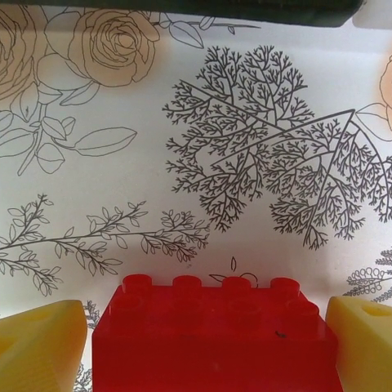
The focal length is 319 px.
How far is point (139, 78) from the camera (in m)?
0.101
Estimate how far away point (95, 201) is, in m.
0.106
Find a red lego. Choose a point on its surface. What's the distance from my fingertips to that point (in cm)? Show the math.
Where the fingertips would meet: pixel (205, 312), depth ~ 9.4 cm
Red lego: pixel (213, 339), depth ~ 8.2 cm
Ahead = object depth - fingertip depth = 8.2 - 9.4 = -1.2 cm
Right of the fingertips ~ 0.2 cm
Down from the fingertips ~ 0.3 cm
Total distance = sqrt(ahead**2 + right**2 + down**2) = sqrt((-1.2)**2 + 0.2**2 + 0.3**2) = 1.3 cm
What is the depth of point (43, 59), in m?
0.099
